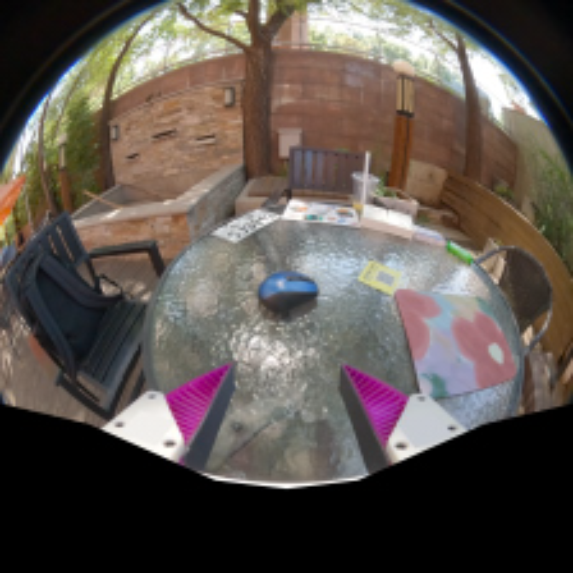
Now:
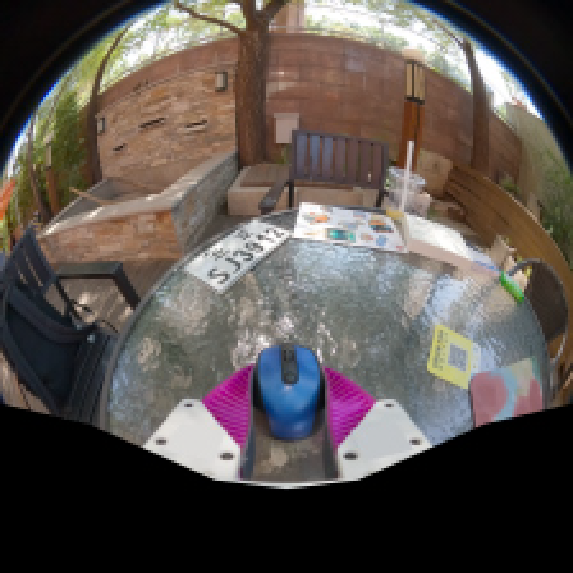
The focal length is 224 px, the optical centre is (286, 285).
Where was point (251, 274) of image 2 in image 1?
[254, 235]
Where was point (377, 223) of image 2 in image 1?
[342, 211]
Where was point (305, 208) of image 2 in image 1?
[292, 203]
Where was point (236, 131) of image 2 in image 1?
[243, 145]
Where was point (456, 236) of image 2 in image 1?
[404, 217]
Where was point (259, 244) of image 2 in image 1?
[260, 221]
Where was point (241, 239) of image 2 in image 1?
[248, 218]
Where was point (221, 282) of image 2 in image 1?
[235, 238]
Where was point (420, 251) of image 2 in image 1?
[369, 226]
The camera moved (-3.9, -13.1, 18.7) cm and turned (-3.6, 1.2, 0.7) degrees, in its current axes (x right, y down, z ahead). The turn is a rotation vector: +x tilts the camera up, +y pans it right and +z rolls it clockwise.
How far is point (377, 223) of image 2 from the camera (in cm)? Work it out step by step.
Same point in image 1: (342, 211)
Lens distortion: too large to triangulate
Depth ≈ 42.9 cm
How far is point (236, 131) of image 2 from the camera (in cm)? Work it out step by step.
Same point in image 1: (243, 145)
Lens distortion: too large to triangulate
Depth ≈ 235.7 cm
